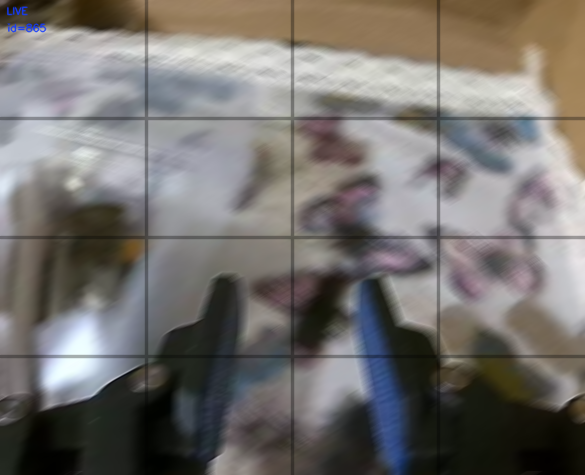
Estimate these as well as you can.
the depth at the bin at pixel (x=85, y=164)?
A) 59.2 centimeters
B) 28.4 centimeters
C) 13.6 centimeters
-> B)
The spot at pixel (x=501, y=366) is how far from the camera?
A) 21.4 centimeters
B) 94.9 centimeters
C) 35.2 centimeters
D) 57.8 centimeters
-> A)
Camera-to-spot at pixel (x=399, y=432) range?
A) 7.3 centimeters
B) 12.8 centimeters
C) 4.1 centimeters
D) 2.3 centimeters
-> A)
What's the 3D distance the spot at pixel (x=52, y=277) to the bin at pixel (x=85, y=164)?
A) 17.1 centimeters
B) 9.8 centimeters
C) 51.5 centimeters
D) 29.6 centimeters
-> B)
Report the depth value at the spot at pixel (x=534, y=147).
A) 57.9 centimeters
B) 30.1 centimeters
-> B)
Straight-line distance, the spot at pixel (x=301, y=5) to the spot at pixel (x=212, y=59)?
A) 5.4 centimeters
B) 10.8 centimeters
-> B)
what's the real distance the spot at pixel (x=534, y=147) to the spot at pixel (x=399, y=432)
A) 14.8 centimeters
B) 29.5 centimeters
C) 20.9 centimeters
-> B)
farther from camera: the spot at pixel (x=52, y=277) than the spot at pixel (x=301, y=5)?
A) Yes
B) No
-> B)
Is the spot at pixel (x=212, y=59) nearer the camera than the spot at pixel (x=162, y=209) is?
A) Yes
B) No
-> B)
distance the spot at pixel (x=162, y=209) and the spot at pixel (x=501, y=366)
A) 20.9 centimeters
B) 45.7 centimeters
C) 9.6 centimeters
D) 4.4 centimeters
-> A)
